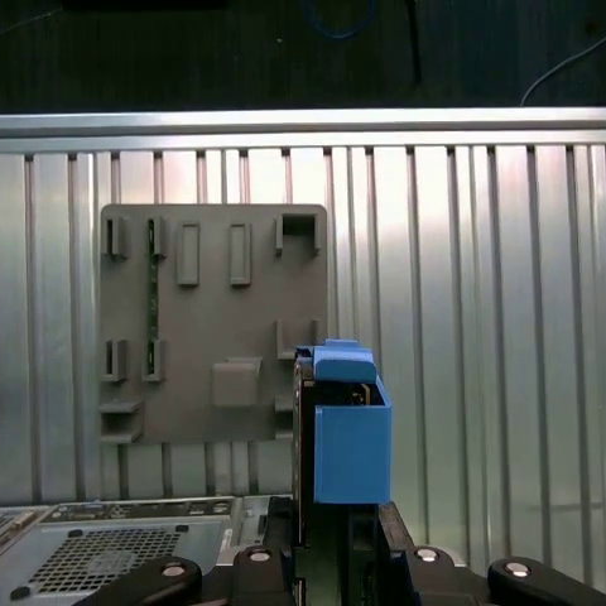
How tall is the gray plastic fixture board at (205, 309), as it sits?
14.4 centimeters

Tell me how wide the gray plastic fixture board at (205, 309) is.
20.2 centimeters

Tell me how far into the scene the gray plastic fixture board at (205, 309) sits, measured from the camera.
45.3 centimeters

